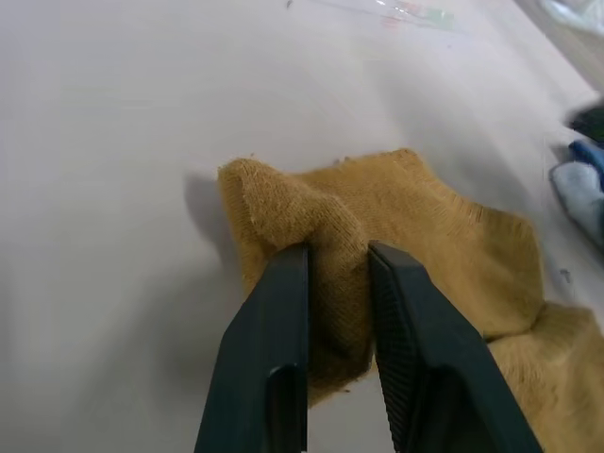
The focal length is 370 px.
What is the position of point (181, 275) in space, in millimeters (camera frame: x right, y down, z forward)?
(-35, 14, 108)

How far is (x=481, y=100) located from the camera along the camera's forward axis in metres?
0.264

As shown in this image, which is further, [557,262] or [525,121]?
[525,121]

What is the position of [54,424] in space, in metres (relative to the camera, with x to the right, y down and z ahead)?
(-0.056, 0.044, 0.082)

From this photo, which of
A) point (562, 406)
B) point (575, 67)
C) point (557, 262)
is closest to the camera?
point (562, 406)

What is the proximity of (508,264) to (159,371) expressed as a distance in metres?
0.152

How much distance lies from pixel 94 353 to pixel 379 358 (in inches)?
2.75

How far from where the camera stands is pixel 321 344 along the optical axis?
0.085 m

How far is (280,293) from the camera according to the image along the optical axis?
0.070 m

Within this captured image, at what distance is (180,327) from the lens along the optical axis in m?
0.101

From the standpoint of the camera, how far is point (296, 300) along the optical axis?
0.223ft

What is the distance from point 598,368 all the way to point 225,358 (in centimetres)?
17.5

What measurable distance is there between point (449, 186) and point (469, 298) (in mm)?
67

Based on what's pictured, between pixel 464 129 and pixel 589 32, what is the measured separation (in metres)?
0.447

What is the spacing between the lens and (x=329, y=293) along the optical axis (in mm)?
85

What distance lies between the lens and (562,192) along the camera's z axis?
23.5 cm

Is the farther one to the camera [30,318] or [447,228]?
[447,228]

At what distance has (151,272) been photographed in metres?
0.106

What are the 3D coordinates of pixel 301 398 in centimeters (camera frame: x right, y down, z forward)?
(0.0, 2.8, 6.1)

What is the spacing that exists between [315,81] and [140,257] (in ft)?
0.439

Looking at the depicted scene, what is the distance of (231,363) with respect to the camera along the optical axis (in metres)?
0.060

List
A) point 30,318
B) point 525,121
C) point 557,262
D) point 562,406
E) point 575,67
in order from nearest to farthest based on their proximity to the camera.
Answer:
1. point 30,318
2. point 562,406
3. point 557,262
4. point 525,121
5. point 575,67

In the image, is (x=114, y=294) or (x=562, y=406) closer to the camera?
(x=114, y=294)
